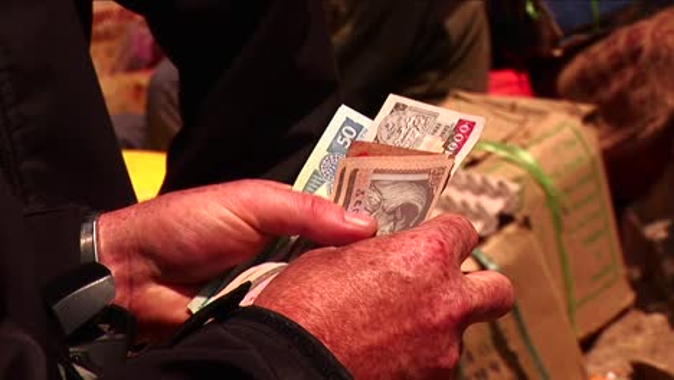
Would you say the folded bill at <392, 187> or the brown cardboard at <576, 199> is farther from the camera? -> the brown cardboard
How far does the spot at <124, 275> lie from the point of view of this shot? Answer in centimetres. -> around 100 centimeters
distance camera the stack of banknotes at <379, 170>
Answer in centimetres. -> around 96 centimeters
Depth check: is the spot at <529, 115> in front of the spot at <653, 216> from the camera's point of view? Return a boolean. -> true
